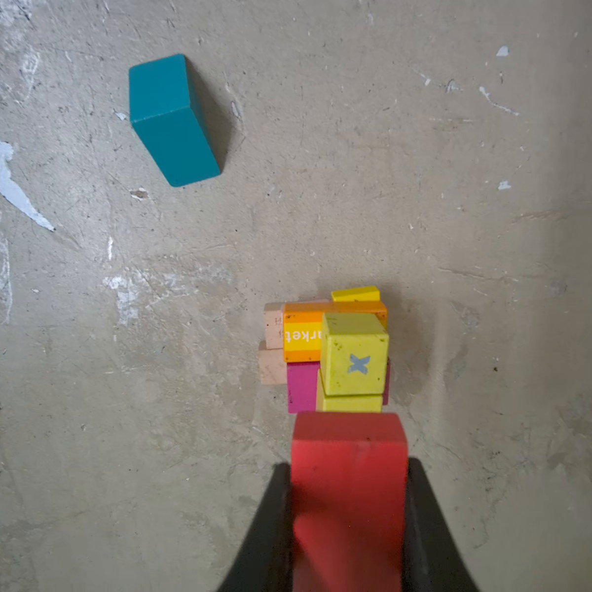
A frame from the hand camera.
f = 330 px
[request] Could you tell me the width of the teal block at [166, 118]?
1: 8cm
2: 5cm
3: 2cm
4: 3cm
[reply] 4
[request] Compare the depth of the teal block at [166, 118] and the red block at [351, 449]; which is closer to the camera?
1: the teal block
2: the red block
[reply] 2
